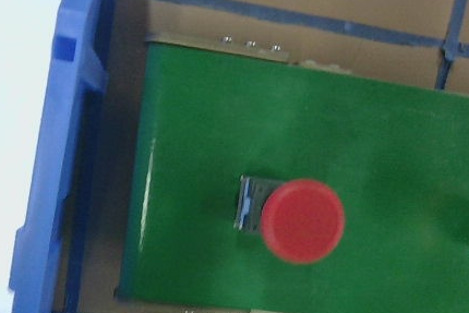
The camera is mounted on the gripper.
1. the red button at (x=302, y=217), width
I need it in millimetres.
44 mm.
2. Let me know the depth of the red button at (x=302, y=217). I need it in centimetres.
27.1 cm.
